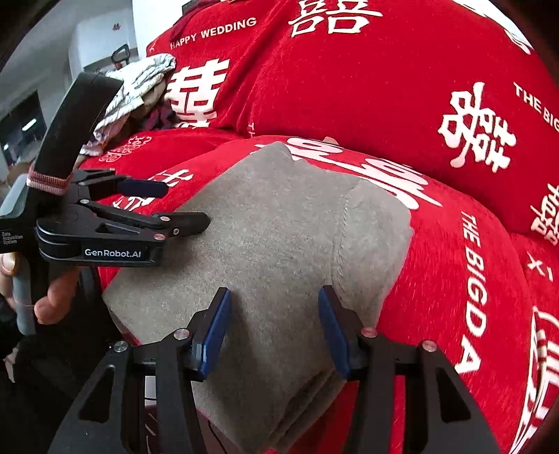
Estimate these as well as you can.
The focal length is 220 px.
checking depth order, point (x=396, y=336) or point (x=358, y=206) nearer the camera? point (x=396, y=336)
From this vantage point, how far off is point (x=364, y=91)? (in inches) 13.5 inches
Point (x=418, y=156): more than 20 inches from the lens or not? nope
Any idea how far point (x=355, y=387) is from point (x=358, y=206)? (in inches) 5.8 inches
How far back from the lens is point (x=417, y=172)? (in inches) 15.0 inches
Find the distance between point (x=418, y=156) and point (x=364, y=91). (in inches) 7.0 inches
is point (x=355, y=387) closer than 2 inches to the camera nope
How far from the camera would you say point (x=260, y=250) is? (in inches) 5.9 inches
